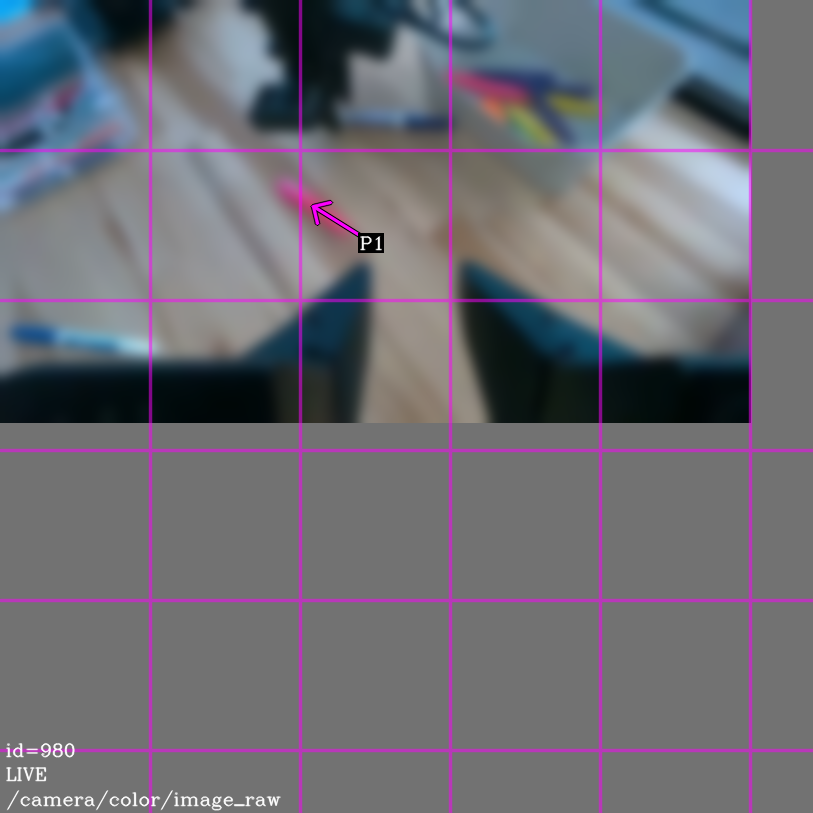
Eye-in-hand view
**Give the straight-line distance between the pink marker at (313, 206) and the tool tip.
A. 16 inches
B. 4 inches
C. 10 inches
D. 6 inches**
C

